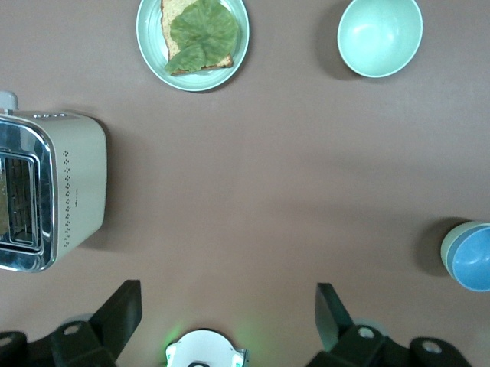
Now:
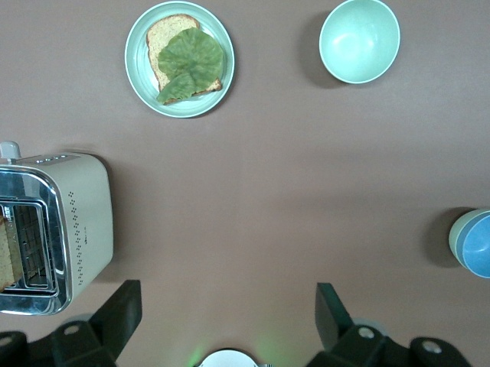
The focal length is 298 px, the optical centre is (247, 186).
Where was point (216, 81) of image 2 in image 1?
[227, 57]
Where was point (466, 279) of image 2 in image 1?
[452, 289]
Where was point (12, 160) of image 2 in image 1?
[9, 111]
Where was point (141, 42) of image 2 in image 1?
[155, 6]
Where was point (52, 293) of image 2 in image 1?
[36, 251]
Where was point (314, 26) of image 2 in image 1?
[335, 11]
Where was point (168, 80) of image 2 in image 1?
[178, 50]
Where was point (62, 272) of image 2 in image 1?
[49, 234]
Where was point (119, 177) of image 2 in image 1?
[118, 144]
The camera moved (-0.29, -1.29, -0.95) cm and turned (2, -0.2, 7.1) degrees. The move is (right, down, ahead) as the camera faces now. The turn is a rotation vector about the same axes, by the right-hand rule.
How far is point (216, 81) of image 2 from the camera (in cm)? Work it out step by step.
Same point in image 1: (227, 57)
Lens distortion: small
Without the rotation = (227, 57) rotated by (-2, 0.2, -7.1) degrees = (213, 73)
Disparity in y = 73 - 81 = -8 px, too small to triangulate
Depth by eye ≈ 53.9 cm
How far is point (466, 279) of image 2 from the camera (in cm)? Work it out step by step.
Same point in image 1: (452, 289)
Lens distortion: small
Without the rotation = (452, 289) rotated by (-2, 0.2, -7.1) degrees = (468, 274)
Disparity in y = 274 - 279 = -5 px, too small to triangulate
Depth by eye ≈ 65.1 cm
